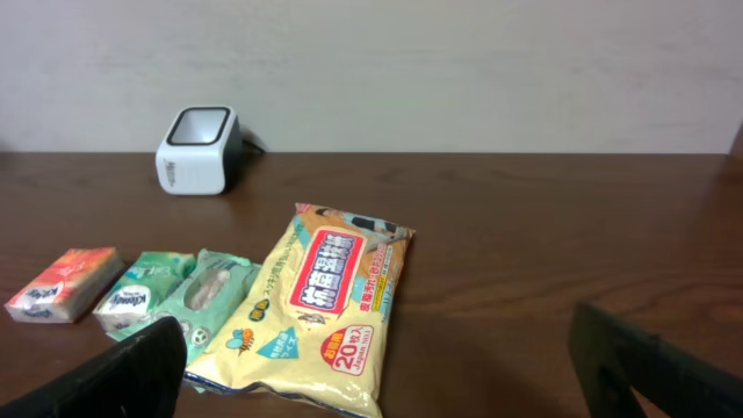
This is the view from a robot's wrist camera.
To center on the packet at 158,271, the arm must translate left.
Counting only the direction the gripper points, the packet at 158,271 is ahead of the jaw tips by 0.19 m.
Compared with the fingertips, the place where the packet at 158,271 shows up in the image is higher.
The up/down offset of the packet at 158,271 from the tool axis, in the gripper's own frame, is 0.11 m down.
